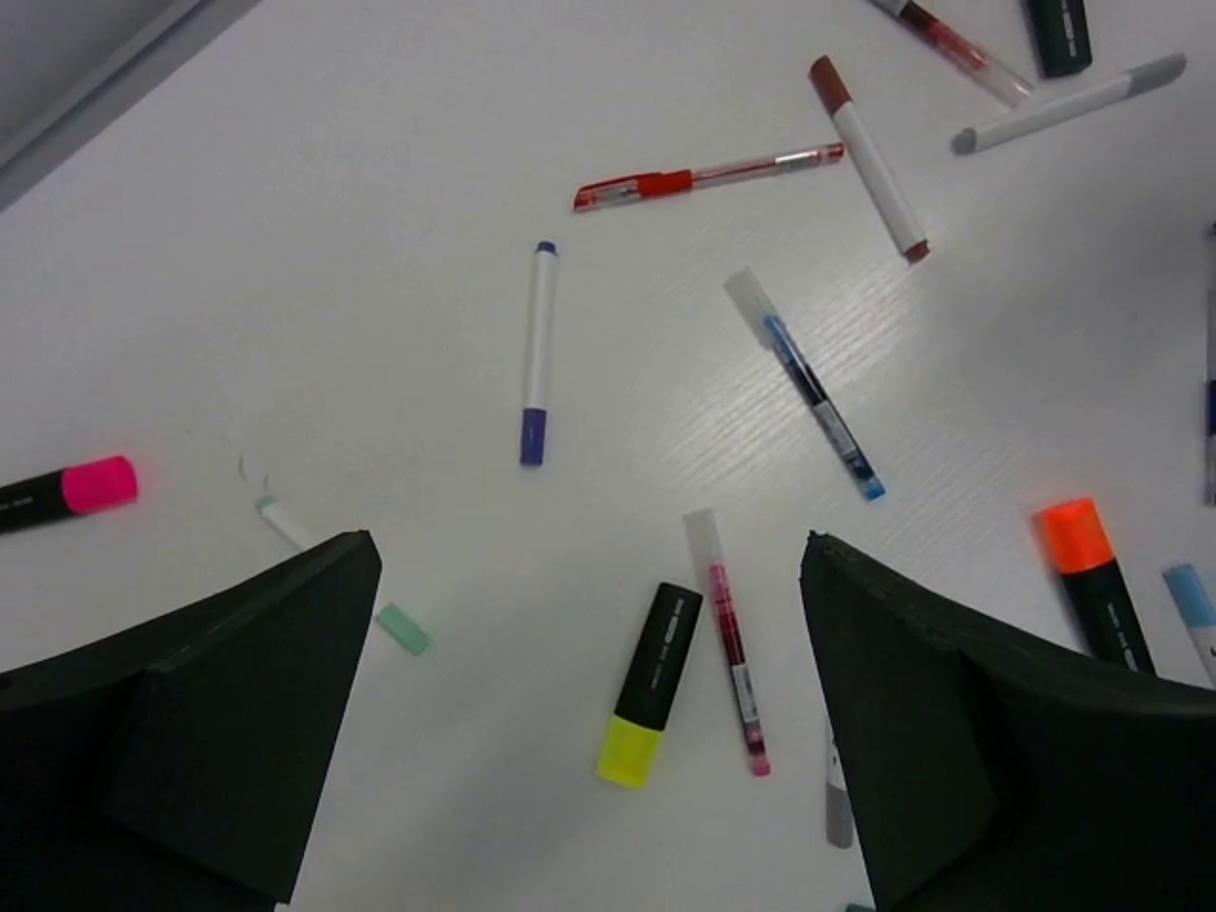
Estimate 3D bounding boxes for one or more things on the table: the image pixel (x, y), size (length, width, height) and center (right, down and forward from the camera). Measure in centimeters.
1. yellow highlighter: [648, 690]; [10.4, 2.7, 1.6]; [2.2, 11.9, 38.8] cm

